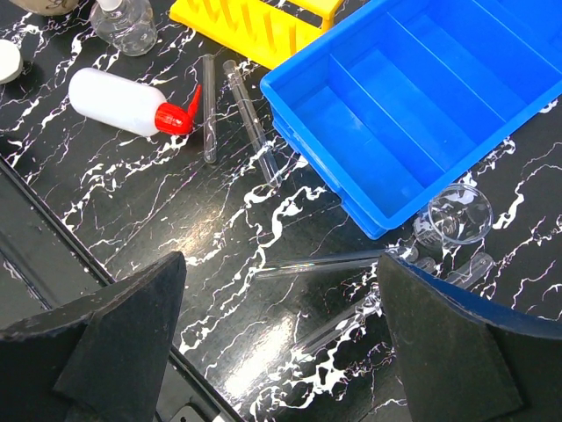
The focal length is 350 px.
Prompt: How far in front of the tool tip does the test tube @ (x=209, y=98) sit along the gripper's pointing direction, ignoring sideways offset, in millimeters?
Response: 307 millimeters

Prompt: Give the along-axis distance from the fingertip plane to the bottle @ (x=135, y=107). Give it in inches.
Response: 10.5 inches

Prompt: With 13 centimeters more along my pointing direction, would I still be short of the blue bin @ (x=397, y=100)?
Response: yes

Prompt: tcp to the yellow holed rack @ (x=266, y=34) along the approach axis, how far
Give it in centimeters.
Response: 34.4 centimeters

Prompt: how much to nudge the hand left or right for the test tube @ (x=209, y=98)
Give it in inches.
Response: left by 3.6 inches

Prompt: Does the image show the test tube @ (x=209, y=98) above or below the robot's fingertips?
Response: above

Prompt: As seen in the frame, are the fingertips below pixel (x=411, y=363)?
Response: no

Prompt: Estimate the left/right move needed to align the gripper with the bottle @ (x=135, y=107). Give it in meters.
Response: left by 0.168 meters

